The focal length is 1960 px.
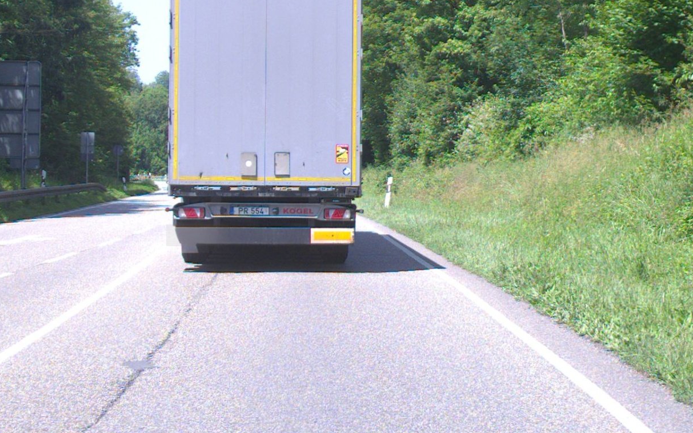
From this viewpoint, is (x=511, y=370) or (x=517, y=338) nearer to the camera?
(x=511, y=370)

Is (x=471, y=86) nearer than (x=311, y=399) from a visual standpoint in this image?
No

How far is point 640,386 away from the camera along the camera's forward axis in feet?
42.2

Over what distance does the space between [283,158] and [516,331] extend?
8839 millimetres

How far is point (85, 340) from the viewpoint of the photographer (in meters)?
15.9

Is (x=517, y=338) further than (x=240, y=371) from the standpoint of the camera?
Yes

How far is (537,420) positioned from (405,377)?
84.8 inches

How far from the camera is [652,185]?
2981 cm

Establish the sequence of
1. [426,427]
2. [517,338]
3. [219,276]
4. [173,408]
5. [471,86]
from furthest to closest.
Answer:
[471,86], [219,276], [517,338], [173,408], [426,427]

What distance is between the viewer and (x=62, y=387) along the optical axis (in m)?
12.7

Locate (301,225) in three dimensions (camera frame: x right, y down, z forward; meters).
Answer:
(-0.63, 0.13, 27.35)

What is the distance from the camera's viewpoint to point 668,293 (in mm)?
18565

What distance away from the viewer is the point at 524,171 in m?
51.2

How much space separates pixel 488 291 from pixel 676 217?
17.3 ft

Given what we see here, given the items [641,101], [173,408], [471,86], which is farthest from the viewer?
[471,86]

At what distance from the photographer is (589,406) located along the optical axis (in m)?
11.8

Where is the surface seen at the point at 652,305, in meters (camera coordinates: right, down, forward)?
(2.87, 0.83, 18.36)

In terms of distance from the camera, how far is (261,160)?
24.9m

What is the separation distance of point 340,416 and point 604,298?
8081 mm

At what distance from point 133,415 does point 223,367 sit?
2.54 m

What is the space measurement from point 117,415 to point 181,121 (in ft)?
44.7

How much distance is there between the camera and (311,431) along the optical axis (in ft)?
35.3

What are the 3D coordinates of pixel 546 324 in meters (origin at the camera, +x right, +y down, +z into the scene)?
(1.81, 0.97, 17.69)
